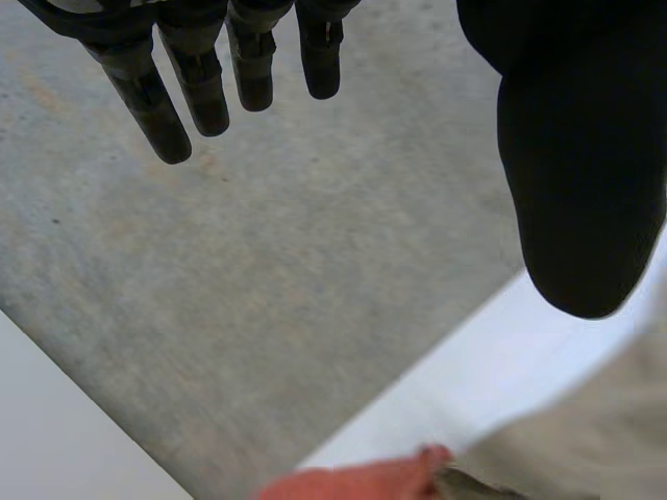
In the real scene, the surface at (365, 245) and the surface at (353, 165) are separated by 11.1 centimetres, point to point.
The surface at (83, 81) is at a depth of 51.8 centimetres.
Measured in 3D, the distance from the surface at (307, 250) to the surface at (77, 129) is 33.4 centimetres.
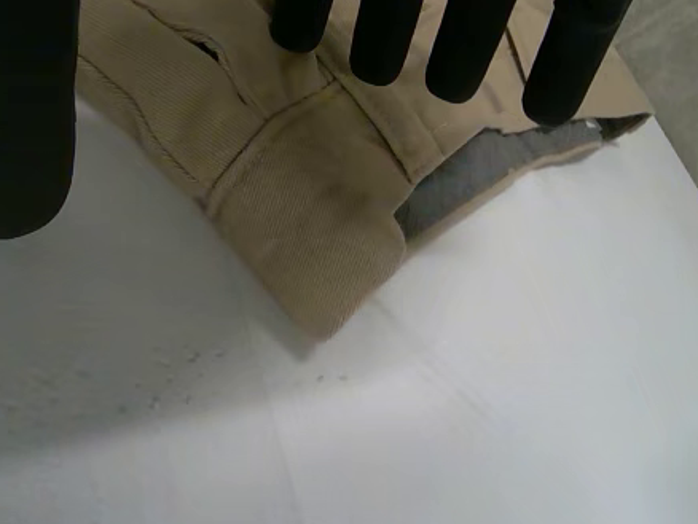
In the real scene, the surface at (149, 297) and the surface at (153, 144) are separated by 3.6 centimetres, point to point.
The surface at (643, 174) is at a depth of 44.4 centimetres.
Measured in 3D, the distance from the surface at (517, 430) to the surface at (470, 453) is 2.5 centimetres.
